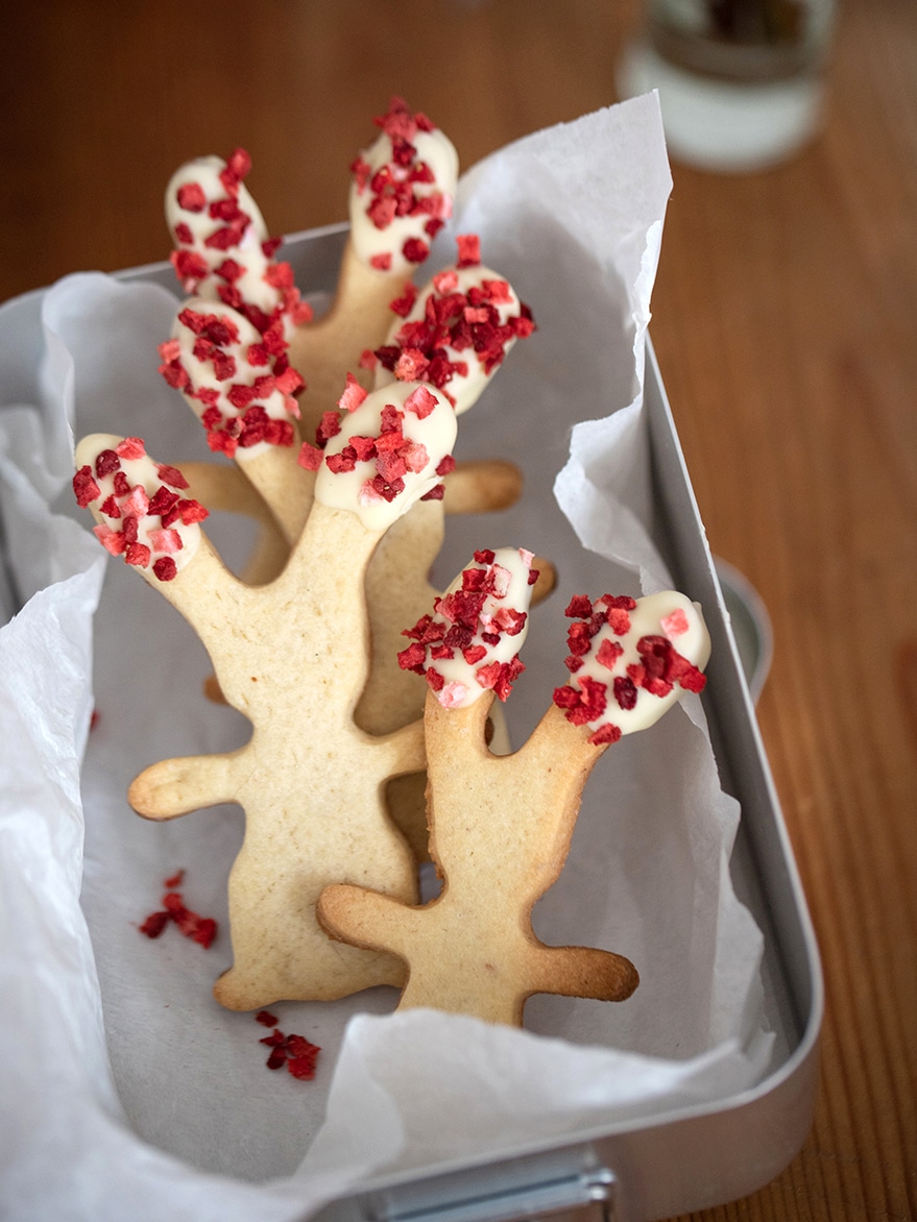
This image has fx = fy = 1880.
Could you tell me the width of the white chocolate dipped cookie tip at (402, 191), in inches?

0.7

Tell me the distance from the viewpoint to the antler-shaped cookie at (285, 687). Give it in inches.

11.9

Checking: how far is the white chocolate dipped cookie tip at (402, 191) from the antler-shaped cookie at (285, 687), in inches?

3.5

From the image, estimate how long the white chocolate dipped cookie tip at (402, 191) really is. Give it in inches.

1.1

